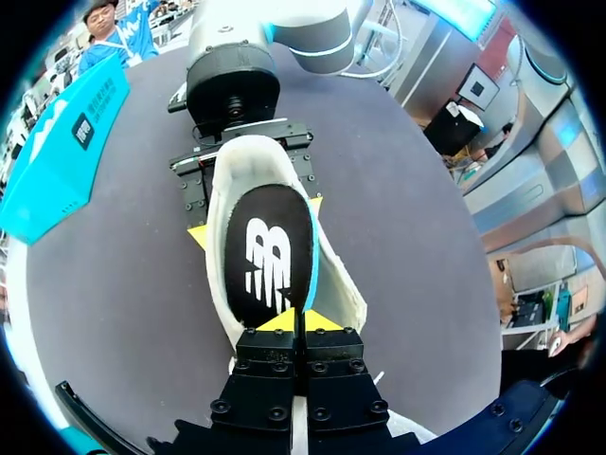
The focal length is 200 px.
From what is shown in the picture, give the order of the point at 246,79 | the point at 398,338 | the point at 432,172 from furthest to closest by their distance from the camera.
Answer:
1. the point at 432,172
2. the point at 398,338
3. the point at 246,79

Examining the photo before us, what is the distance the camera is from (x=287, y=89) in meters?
0.308

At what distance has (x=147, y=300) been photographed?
0.159m

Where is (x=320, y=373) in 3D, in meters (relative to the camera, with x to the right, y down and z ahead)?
(0.007, 0.054, 0.063)

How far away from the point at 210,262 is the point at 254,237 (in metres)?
0.032

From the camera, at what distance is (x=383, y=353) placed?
0.183 meters

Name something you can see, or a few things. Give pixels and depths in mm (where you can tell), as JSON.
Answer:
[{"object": "shoe", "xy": [335, 284]}, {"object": "black insole", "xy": [268, 261], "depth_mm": 115}]

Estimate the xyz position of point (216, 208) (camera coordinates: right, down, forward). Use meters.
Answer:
(-0.054, -0.015, 0.118)

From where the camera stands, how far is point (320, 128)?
0.278m

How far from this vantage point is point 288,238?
116 millimetres

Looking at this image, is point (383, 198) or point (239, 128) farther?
point (383, 198)

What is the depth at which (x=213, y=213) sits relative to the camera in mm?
118

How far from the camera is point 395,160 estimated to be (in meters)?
0.284

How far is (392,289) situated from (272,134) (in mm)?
208

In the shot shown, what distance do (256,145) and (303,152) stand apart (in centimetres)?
7.7

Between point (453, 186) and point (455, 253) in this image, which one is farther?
point (453, 186)

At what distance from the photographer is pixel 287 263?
0.114m

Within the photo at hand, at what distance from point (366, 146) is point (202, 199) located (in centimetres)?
25.0
